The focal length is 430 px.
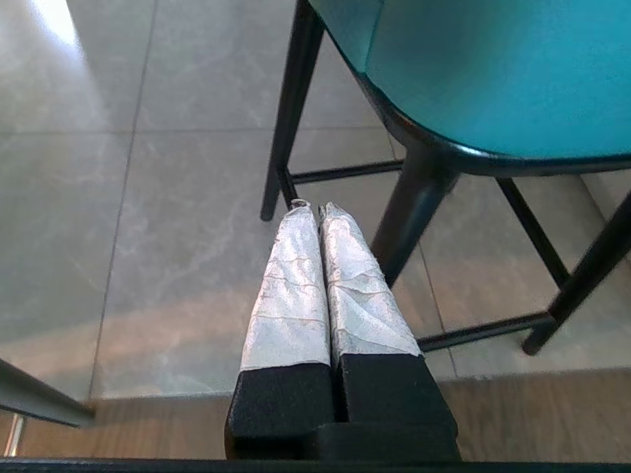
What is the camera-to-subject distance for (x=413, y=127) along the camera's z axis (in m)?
0.268

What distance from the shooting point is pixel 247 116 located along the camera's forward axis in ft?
3.376

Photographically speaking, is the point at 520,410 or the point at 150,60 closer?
the point at 520,410

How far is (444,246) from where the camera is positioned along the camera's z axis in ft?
2.938

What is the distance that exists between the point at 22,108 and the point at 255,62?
1.939ft

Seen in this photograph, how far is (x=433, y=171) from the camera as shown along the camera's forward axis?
0.291 m

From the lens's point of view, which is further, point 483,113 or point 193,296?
point 193,296

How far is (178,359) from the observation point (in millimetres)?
702

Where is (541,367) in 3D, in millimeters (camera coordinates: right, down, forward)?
(397, 232, 778)

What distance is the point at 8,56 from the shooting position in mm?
1050

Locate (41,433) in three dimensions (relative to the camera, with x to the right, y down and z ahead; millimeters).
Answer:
(-424, 306, 615)

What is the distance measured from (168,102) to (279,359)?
1.072 meters

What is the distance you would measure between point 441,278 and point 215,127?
0.607 m

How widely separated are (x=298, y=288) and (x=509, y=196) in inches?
27.08

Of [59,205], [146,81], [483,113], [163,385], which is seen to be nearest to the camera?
[483,113]

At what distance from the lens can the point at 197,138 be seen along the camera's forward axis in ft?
3.197

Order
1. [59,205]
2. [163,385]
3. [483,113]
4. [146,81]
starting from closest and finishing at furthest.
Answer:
[483,113]
[163,385]
[59,205]
[146,81]

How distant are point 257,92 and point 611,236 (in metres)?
0.831

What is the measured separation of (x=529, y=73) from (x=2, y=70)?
126.1 cm

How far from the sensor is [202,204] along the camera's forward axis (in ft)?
2.878

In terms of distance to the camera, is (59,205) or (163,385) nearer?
(163,385)

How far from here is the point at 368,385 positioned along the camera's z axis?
0.252 ft

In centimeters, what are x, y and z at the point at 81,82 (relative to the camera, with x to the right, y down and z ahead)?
(-59.1, -39.1, 103.0)
